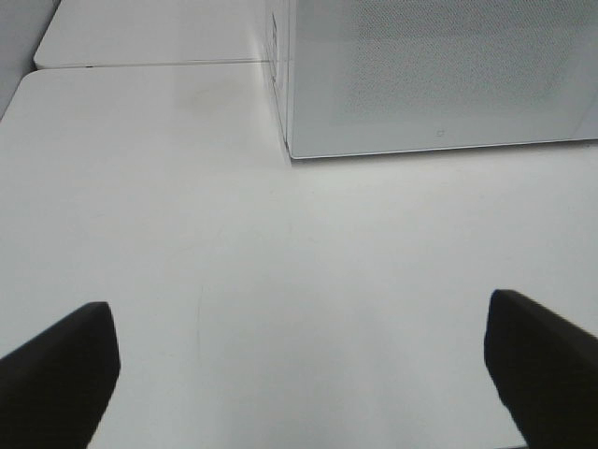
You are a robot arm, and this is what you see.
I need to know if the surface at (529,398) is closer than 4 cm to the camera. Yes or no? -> No
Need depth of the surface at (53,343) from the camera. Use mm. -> 94 mm
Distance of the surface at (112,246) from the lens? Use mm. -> 373 mm
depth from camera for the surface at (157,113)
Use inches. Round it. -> 19 in
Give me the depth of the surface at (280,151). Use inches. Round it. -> 18 in
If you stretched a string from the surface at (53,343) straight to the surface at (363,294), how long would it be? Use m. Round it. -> 0.28 m
